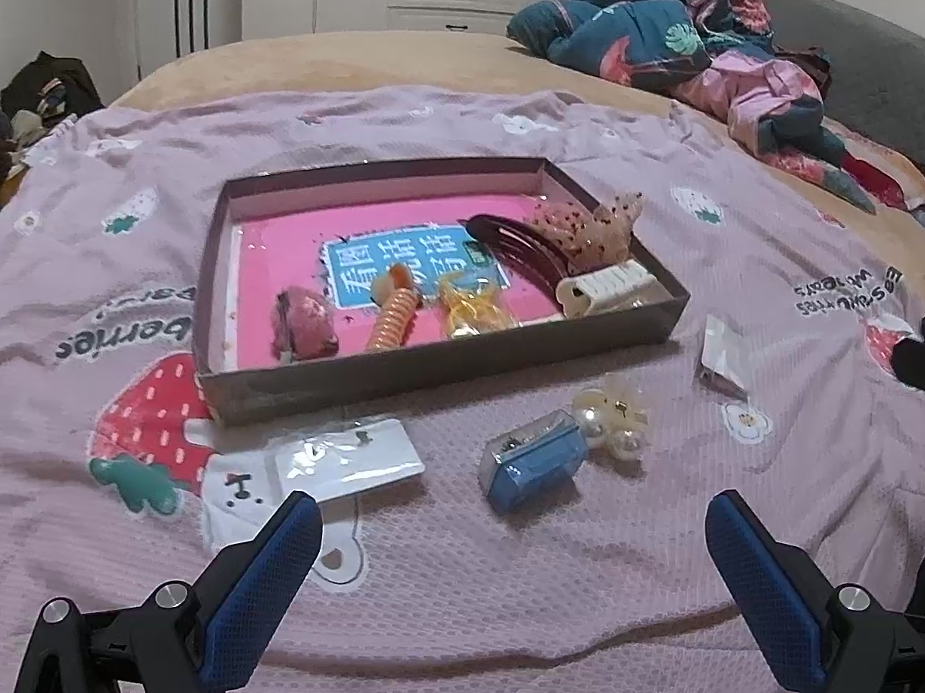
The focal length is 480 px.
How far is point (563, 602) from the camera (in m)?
0.182
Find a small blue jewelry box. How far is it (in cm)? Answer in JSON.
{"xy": [543, 452], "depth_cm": 20.2}
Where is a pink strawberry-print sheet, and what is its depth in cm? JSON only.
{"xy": [474, 691], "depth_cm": 15.1}
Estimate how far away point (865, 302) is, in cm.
43.6
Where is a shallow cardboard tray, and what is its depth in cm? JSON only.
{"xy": [244, 393], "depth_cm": 20.2}
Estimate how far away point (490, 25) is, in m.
2.183
